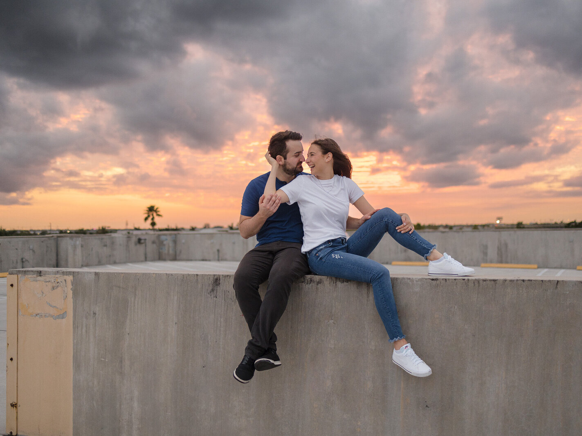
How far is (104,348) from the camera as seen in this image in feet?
10.4

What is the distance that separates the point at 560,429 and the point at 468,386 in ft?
1.82

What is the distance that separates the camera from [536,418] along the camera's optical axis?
245 cm

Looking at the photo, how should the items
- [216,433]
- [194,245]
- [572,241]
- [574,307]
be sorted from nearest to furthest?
[574,307] < [216,433] < [572,241] < [194,245]

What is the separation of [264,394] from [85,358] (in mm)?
1433

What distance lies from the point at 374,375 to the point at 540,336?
3.37 ft

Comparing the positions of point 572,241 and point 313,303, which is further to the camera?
point 572,241

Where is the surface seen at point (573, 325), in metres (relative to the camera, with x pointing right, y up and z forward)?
(1.66, -0.63, 2.39)

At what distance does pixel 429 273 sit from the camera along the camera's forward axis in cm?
282

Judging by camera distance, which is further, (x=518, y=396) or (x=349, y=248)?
(x=349, y=248)

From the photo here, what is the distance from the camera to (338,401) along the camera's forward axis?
2733 millimetres

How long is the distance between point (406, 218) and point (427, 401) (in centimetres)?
120

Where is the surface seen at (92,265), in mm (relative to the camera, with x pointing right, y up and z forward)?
(-9018, -2161, 19102)

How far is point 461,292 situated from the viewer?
255 cm

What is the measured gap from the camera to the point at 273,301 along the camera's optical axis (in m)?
2.56

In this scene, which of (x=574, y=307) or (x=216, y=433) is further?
(x=216, y=433)

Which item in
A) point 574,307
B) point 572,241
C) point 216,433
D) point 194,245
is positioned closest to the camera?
point 574,307

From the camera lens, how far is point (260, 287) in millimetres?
2885

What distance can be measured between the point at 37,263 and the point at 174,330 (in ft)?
56.7

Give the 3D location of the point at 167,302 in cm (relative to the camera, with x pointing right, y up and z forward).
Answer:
(-89, -62, 303)

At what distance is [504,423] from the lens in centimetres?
249

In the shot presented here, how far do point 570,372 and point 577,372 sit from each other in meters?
0.04

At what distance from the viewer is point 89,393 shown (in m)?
3.19
